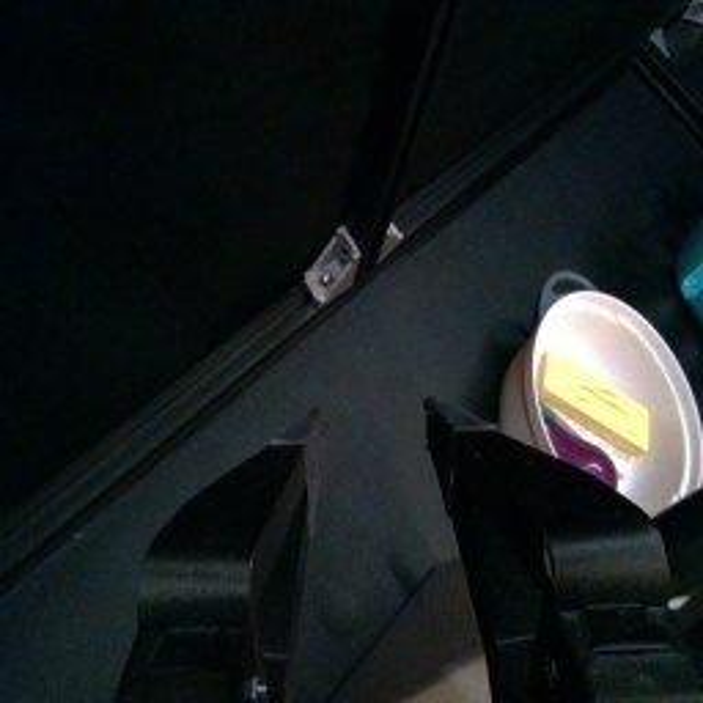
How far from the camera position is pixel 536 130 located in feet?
1.250

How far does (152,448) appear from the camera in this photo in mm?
231

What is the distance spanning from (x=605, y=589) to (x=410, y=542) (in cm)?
20.0

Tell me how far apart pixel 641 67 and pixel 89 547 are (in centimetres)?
60.4

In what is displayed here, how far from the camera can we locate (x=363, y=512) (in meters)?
0.261

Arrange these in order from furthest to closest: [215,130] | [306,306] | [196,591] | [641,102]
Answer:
[641,102] → [306,306] → [215,130] → [196,591]

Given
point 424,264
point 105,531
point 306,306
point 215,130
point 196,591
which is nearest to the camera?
point 196,591

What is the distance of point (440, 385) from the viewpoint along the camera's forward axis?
29.8 centimetres

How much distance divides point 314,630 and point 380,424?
0.100 meters

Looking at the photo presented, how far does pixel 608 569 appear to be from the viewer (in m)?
0.070

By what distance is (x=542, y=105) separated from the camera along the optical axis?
38.6 centimetres

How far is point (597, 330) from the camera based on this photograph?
29.2cm

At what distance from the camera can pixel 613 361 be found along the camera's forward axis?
0.296 metres

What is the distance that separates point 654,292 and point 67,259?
0.427 metres

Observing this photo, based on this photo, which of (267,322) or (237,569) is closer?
(237,569)

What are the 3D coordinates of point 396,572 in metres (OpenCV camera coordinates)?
(0.026, 0.097, 0.254)

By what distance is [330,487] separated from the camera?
26.1cm

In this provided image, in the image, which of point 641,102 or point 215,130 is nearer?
point 215,130

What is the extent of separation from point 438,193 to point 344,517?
0.634 feet

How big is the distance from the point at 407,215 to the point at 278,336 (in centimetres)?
12.0

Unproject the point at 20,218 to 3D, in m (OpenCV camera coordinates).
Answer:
(-0.095, -0.029, 0.122)

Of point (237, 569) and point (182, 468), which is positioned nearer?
point (237, 569)

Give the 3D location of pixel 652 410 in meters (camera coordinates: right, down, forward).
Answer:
(0.200, 0.028, 0.284)
